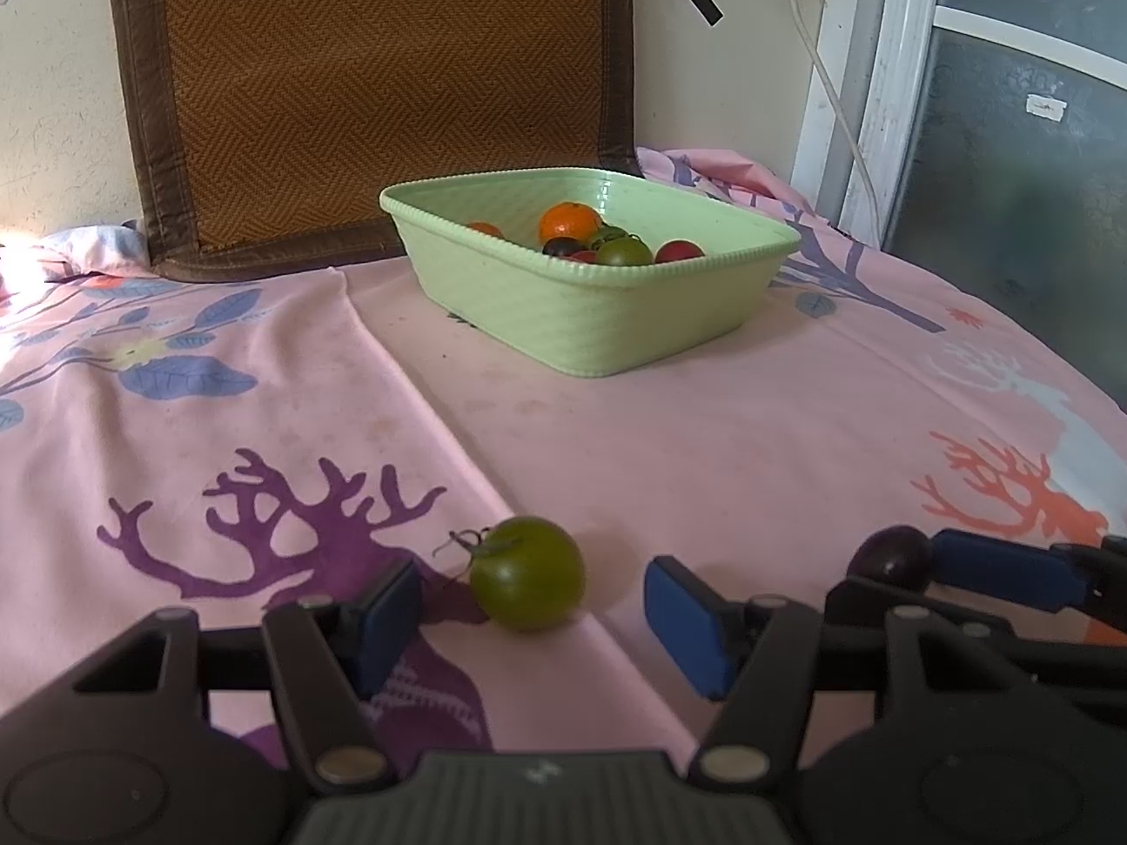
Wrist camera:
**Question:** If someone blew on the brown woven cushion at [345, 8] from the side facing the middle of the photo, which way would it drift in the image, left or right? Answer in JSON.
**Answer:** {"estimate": "left"}

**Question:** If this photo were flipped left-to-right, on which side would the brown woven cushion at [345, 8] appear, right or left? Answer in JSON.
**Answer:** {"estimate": "right"}

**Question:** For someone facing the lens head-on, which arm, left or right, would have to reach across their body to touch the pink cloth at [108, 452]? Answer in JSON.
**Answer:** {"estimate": "left"}

